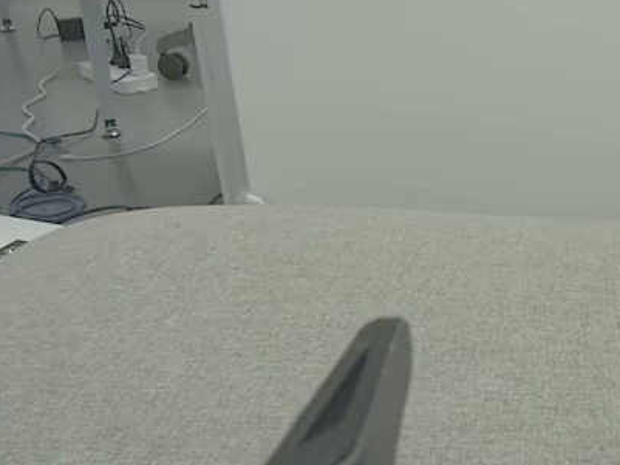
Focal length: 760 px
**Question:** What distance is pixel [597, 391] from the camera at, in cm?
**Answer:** It's 29 cm away.

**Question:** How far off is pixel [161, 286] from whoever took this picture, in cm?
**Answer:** I'd say 43 cm.

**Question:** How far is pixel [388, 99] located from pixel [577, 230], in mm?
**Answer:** I get 310 mm.

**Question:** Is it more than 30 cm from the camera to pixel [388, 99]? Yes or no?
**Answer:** yes

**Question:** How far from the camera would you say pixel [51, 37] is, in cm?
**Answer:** I'd say 253 cm.

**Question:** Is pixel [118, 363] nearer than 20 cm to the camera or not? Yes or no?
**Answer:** no

